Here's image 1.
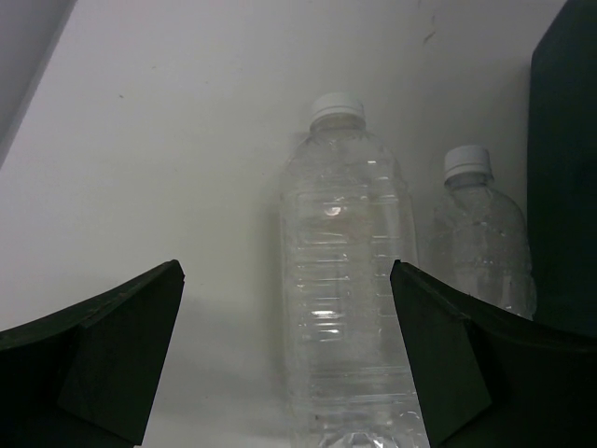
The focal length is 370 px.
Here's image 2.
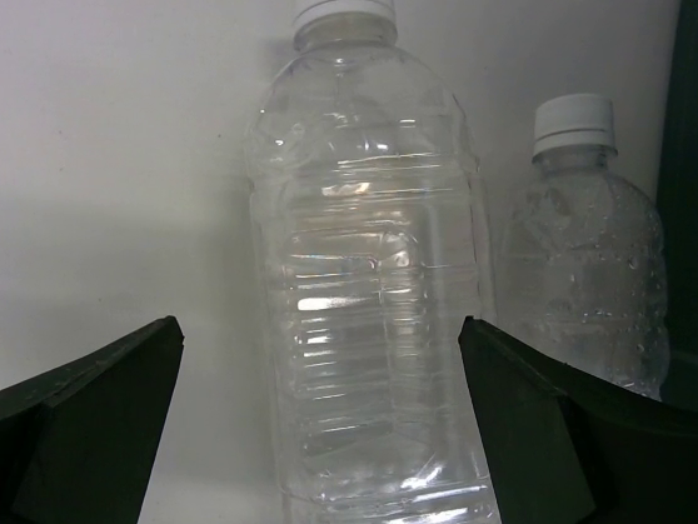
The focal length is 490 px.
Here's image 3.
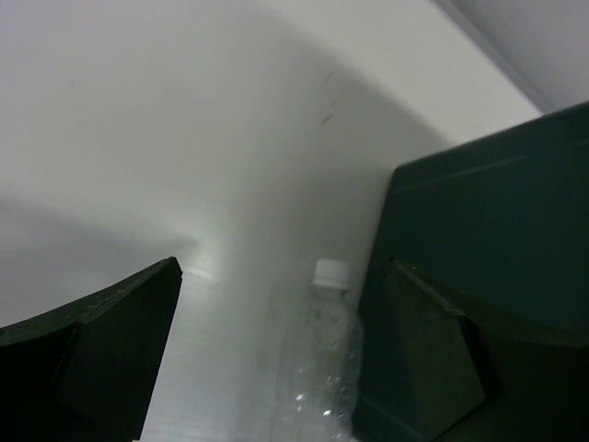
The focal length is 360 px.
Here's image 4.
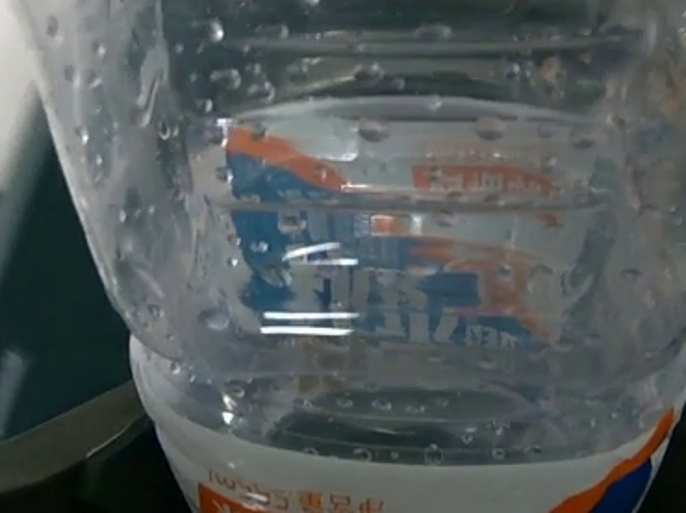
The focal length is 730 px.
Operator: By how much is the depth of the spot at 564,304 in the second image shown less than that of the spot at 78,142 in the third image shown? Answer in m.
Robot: 0.048
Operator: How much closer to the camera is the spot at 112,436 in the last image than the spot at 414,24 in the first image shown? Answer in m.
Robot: 0.236
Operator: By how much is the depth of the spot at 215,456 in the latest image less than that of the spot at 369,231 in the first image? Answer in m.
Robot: 0.139
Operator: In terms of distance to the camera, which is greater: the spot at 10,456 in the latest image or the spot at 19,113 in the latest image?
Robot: spot at 19,113 in the latest image
